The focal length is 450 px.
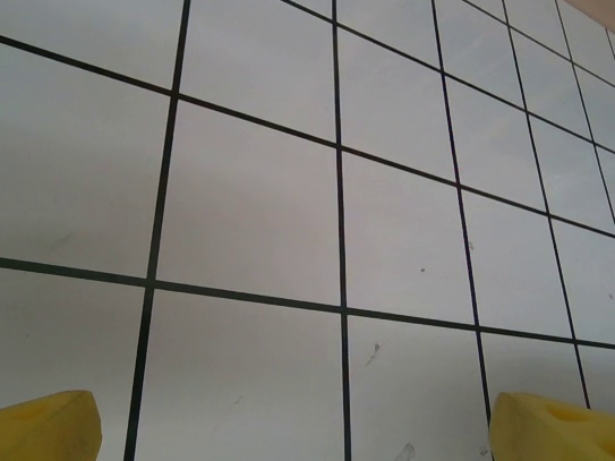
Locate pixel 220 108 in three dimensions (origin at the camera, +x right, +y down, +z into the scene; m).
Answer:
(-0.047, -0.065, 0.240)

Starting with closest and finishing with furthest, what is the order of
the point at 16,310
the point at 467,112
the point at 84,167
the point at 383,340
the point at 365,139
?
the point at 16,310, the point at 84,167, the point at 383,340, the point at 365,139, the point at 467,112

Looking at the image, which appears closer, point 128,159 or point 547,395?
point 128,159

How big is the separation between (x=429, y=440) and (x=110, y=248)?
0.612 feet

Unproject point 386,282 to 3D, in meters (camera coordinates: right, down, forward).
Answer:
(0.045, 0.030, 0.256)

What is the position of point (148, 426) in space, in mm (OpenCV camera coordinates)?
(-62, 77, 170)

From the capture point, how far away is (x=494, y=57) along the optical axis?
16.04 inches

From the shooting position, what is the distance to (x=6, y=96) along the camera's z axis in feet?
0.612

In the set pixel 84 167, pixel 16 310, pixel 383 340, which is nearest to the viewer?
pixel 16 310

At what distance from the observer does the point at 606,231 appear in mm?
402

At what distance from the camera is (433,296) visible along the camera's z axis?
270mm

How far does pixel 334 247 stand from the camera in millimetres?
246

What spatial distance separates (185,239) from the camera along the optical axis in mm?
205

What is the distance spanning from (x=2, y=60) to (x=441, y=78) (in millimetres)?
290

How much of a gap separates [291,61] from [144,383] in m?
0.203

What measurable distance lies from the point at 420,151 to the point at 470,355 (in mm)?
137

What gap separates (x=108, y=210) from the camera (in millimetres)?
191

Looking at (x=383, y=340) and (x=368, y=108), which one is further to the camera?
(x=368, y=108)

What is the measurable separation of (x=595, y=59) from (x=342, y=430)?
523 millimetres

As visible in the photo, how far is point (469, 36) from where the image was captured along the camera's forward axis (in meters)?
0.398

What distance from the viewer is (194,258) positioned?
0.667 feet

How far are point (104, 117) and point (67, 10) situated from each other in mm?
59

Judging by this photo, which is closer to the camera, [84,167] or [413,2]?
[84,167]
